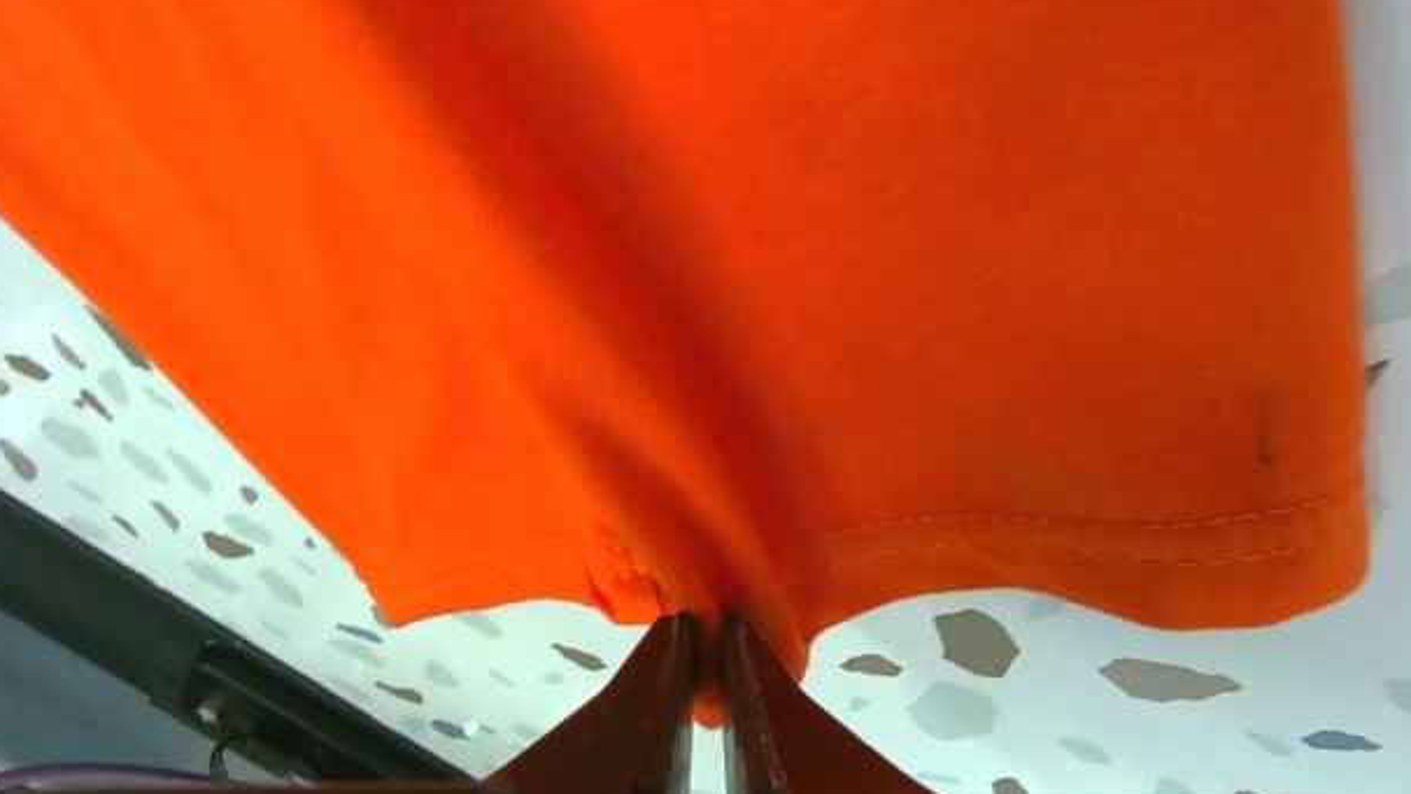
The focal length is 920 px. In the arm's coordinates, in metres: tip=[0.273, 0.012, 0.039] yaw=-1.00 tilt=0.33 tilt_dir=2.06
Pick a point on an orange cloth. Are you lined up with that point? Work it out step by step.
Orange cloth: pixel (795, 289)
Going straight down, the gripper lands at: (738, 552)
Offset right in the image ~ 0.003 m
Offset up in the image ~ 0.048 m
Image right, in the arm's axes = (cos(yaw), sin(yaw)) = (cos(-1.00), sin(-1.00)) = (0.540, -0.841)
Image up, in the arm's axes = (-sin(yaw), cos(yaw)) = (0.841, 0.540)
Move = offset right * image right + offset up * image up = 0.003 * (0.540, -0.841) + 0.048 * (0.841, 0.540) = (0.042, 0.023) m
Goal = tip + move = (0.273, 0.012) + (0.042, 0.023) = (0.315, 0.035) m
Distance to move = sqrt(0.042**2 + 0.023**2) = 0.048 m
Lined up (within 0.02 m)? 0.048 >= 0.02, so no
